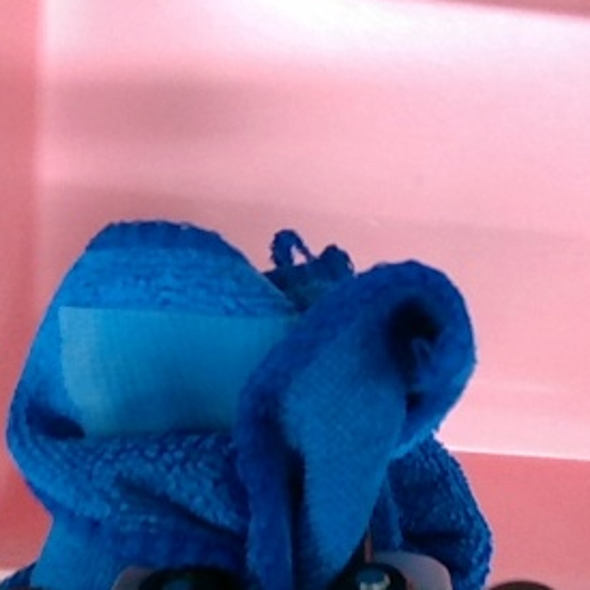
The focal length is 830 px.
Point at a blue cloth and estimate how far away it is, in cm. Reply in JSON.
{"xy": [288, 443], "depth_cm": 12.5}
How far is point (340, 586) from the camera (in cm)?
11.7
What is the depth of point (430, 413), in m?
0.14
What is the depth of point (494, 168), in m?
0.37
